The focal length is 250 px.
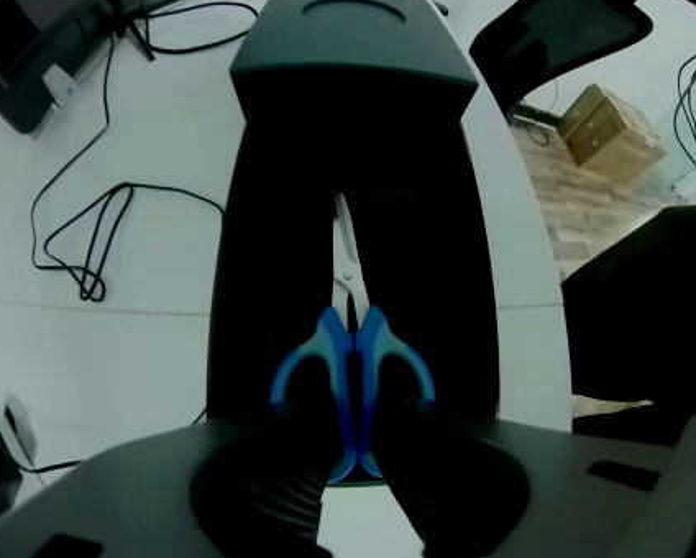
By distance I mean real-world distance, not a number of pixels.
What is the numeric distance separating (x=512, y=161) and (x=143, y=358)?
332mm

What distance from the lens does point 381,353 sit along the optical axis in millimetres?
106

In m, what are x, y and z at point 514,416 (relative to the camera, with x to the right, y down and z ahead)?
(0.112, 0.093, 0.136)

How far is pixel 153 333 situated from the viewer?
136 millimetres

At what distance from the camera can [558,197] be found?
1.144m

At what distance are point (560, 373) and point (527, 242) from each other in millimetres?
105

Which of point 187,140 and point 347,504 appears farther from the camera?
point 187,140

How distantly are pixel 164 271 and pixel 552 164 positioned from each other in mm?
1909

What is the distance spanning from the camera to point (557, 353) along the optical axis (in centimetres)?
14.7

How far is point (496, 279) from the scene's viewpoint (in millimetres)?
158

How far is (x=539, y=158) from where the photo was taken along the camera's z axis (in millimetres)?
1210

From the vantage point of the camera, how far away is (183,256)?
0.151m

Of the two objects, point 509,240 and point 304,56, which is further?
point 509,240

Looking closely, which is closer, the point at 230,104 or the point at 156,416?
the point at 156,416

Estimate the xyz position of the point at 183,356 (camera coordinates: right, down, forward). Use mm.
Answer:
(-102, 48, 134)

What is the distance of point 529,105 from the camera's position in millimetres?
1197

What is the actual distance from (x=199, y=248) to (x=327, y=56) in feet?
0.472
